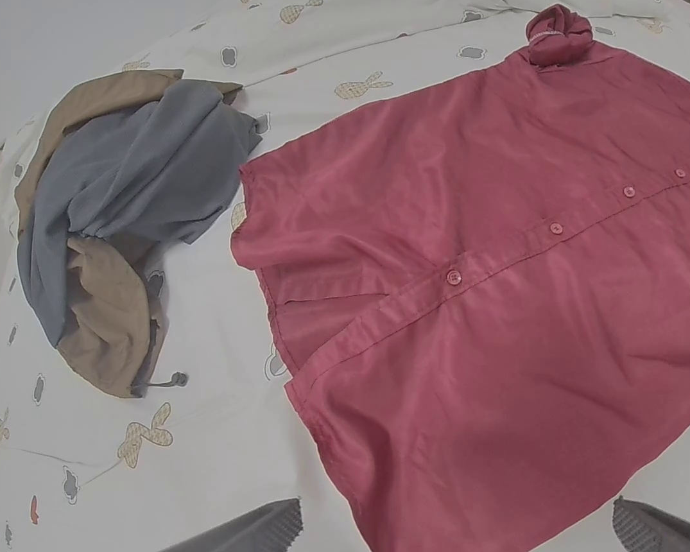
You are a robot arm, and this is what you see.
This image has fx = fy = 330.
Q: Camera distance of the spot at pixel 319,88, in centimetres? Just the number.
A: 50.9
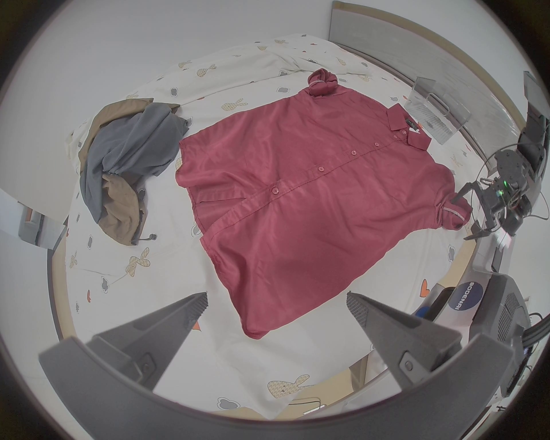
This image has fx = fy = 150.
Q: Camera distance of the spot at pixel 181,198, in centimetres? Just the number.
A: 28.7
